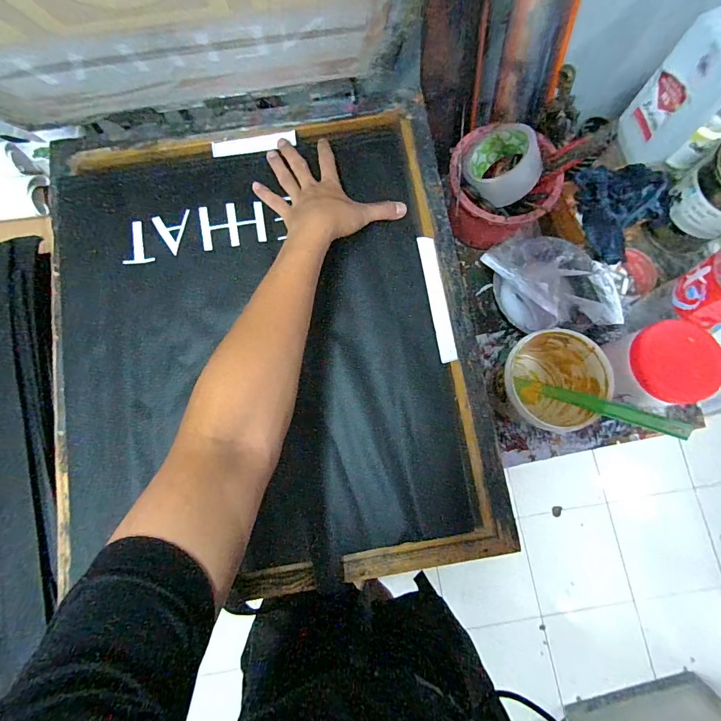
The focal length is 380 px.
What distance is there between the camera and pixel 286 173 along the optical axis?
48.4 cm

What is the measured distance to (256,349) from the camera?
0.310m

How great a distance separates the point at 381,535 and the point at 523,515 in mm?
1132

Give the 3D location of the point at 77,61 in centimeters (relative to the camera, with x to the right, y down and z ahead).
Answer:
(-25.4, -26.9, 34.5)

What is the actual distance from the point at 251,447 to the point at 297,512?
0.186m

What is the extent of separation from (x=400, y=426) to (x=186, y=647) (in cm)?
29.2

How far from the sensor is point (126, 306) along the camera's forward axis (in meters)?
0.473

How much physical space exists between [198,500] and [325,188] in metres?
0.362

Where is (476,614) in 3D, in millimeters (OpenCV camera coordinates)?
(398, 871, 1316)

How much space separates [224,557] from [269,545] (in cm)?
21.0

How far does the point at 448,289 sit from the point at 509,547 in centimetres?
30.3

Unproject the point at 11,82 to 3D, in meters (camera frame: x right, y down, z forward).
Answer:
(-0.337, -0.269, 0.371)

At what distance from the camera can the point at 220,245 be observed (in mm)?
485

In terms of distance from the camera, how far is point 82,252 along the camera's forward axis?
0.480m

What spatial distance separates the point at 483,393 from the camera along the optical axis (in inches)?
17.87

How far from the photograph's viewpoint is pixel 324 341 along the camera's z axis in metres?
0.456

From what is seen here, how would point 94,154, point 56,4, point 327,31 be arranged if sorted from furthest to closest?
point 94,154
point 327,31
point 56,4

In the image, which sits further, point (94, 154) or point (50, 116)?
point (94, 154)

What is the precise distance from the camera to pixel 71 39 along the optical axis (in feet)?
1.019

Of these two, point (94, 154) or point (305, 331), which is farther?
point (94, 154)

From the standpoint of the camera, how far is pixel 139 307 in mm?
475

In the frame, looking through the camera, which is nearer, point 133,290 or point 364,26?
point 364,26

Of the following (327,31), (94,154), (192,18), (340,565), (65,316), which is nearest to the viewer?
(192,18)
